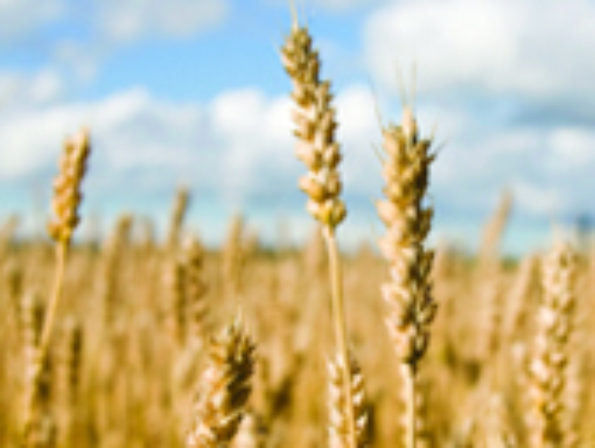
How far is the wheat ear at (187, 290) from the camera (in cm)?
129.6
